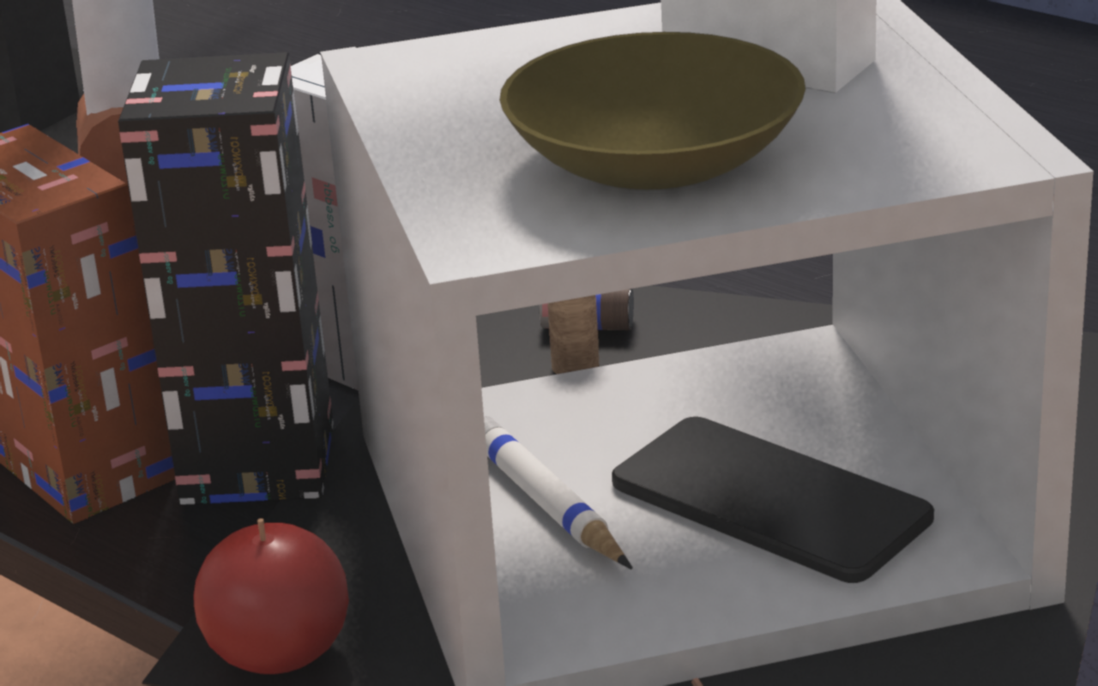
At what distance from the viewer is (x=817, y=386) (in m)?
1.185

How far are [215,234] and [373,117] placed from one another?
0.107 meters

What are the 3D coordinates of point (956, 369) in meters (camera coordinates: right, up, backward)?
(0.191, -0.012, -1.074)

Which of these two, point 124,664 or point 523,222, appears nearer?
point 523,222

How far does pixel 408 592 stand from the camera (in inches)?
42.36

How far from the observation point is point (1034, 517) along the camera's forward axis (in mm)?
1014

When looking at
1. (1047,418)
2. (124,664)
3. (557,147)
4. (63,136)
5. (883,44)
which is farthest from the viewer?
(124,664)

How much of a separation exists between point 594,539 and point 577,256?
0.667 feet

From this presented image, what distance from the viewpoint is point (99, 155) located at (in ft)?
4.009

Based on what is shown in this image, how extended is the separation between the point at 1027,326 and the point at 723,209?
0.155 metres

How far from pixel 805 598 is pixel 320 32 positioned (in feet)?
2.662

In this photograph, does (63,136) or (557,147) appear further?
(63,136)

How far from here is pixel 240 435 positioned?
1.131 meters

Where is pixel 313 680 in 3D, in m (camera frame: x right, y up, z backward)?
(-0.105, -0.150, -1.021)

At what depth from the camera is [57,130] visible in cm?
154.7

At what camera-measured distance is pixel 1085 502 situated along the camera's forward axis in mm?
1110

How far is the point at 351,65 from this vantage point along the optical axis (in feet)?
3.531
